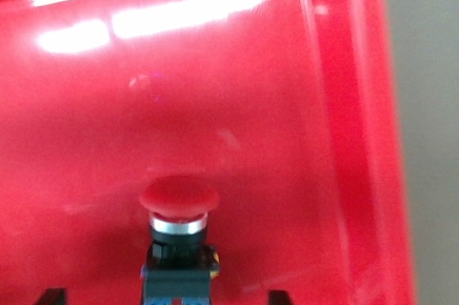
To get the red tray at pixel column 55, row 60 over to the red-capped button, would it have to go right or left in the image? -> right
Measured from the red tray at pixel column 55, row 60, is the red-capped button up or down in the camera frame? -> down
